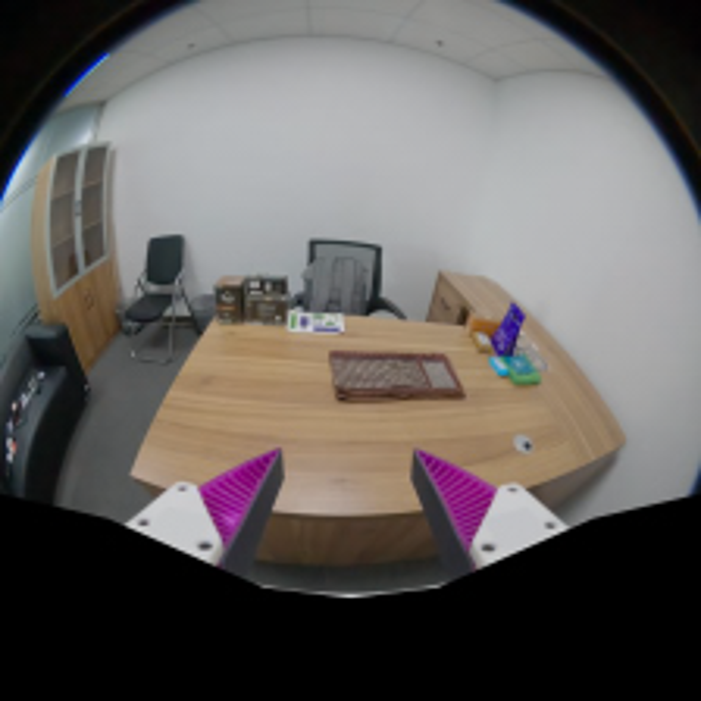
What depth would a depth sensor at the camera report for the point seen at [395, 377]? Answer in inches. Just the number.

29.0

From where this photo was taken, how far away is point [230, 305]? Answer in inches. Just the number.

32.9

Is point [533, 470] farther from the camera than the black office chair seen at [373, 264]? Reply YES or NO.

NO

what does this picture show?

a wide fisheye view of an office with a big wooden desk, a few items on top of it, and two gripper fingers reaching in from the bottom.

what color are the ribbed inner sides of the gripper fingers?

bright magenta

What's the distance from my viewpoint to the large wooden desk seen at [283, 424]? Answer in inches. Just the number.

22.8

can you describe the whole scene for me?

it's a small office with plain white walls, a grey floor and a large wooden desk in the middle. there are some boxes, a brown patterned item and a few colorful packages on the desk, with a chair behind it. a tall cabinet with glass doors and another chair stand on the left, and a gripper pokes in at the bottom.

